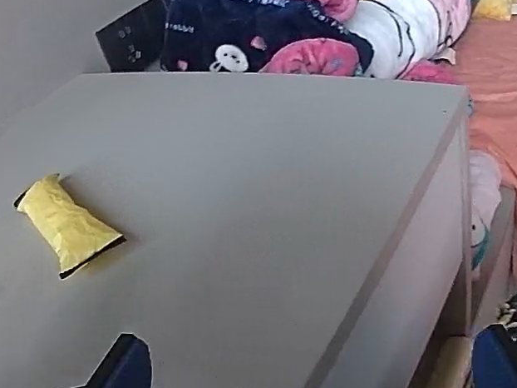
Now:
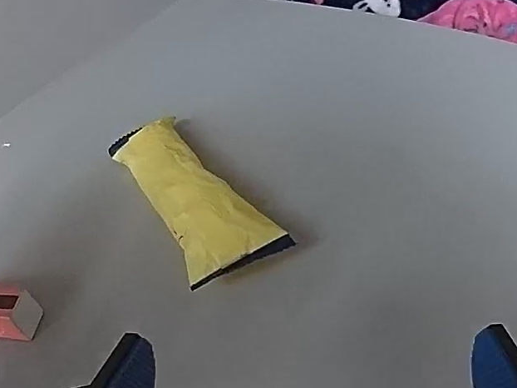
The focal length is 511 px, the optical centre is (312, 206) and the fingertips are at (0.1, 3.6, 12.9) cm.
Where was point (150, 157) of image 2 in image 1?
[38, 202]
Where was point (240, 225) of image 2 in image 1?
[91, 234]
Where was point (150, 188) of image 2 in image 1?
[39, 223]
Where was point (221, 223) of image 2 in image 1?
[80, 235]
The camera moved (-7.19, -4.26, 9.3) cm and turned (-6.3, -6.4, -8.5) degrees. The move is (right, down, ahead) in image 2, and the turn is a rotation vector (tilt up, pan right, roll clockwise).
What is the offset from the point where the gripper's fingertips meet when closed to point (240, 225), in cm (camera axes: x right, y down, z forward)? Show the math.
In image 1: (91, 234)
Lens distortion: too large to triangulate
Depth: about 22.0 cm
Right of the camera = (x - centre x) * depth / focal length = (240 - 312) * 22.0 / 511 = -3.1 cm
Down from the camera = (y - centre y) * depth / focal length = (225 - 206) * 22.0 / 511 = 0.8 cm
Offset = (right, down, depth) - fingertips = (-3.1, 0.8, 22.0) - (0.1, 3.6, 12.9) = (-3.2, -2.8, 9.1) cm
If I closed now, would that point be between the fingertips? no
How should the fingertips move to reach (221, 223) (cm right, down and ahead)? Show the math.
In image 1: (80, 235)
Lens distortion: too large to triangulate
Depth: about 21.9 cm
Right of the camera = (x - centre x) * depth / focal length = (221 - 312) * 21.9 / 511 = -3.9 cm
Down from the camera = (y - centre y) * depth / focal length = (223 - 206) * 21.9 / 511 = 0.7 cm
Offset = (right, down, depth) - fingertips = (-3.9, 0.7, 21.9) - (0.1, 3.6, 12.9) = (-4.0, -2.9, 9.0) cm
If I closed now, would that point be between the fingertips? no
